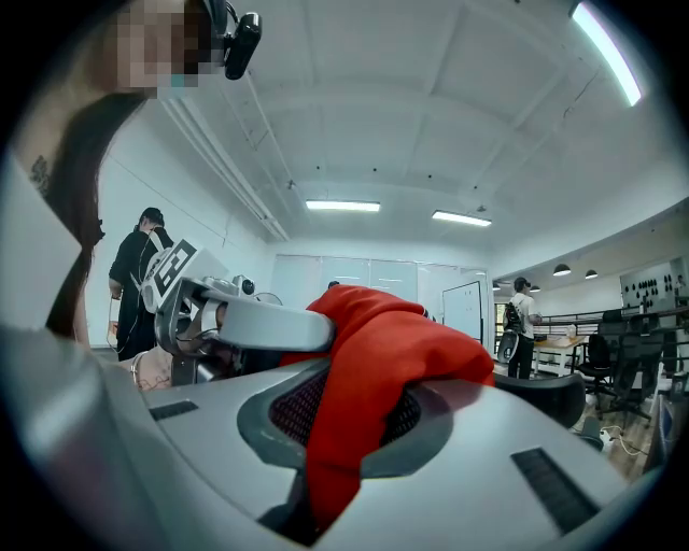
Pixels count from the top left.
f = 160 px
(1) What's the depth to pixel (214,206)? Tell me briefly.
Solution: 7 feet from the camera.
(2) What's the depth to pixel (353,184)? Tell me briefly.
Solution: 10 feet from the camera.
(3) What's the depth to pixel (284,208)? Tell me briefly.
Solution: 12 feet from the camera.
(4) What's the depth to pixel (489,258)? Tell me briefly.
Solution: 12 feet from the camera.
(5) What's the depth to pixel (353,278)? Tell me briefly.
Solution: 12 feet from the camera.
